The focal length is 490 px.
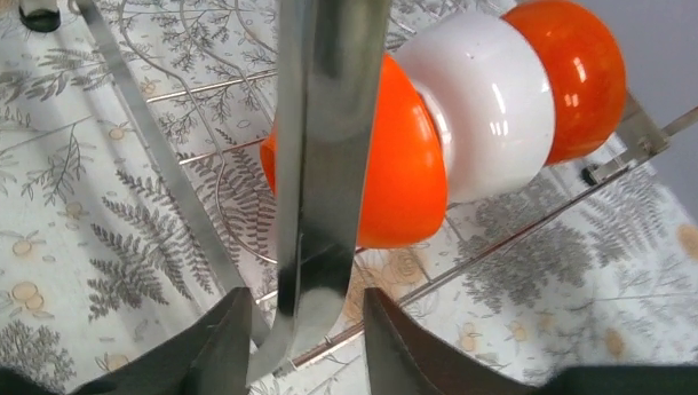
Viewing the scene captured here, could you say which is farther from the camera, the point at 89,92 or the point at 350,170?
the point at 89,92

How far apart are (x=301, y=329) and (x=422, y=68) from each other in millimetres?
159

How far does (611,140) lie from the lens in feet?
1.668

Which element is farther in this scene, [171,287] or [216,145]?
[216,145]

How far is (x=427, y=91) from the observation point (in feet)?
0.813

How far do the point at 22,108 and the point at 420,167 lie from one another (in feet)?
0.776

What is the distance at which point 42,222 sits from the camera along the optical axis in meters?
0.256

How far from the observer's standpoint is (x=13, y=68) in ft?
0.947

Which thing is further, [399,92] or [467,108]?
[467,108]

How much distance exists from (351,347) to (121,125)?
19.9 cm

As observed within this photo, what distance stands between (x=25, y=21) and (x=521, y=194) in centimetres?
38.5

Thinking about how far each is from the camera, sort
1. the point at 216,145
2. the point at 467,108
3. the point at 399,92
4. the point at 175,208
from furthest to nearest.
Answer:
the point at 216,145, the point at 175,208, the point at 467,108, the point at 399,92

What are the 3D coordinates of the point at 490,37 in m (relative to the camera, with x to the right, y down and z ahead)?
(0.068, -0.077, 0.249)

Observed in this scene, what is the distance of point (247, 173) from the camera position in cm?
32.3

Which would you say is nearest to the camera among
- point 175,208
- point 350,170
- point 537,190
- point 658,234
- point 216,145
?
point 350,170

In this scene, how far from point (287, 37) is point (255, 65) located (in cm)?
29.4

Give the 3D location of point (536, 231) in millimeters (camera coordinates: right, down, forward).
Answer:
(152, 29, 410)

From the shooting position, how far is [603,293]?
0.409 m

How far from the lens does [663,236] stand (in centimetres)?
47.7

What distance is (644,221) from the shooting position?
47.5 centimetres

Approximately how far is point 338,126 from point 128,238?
0.215 metres

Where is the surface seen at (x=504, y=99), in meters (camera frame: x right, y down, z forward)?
(0.073, -0.046, 0.240)

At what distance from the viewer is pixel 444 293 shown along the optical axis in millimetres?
344
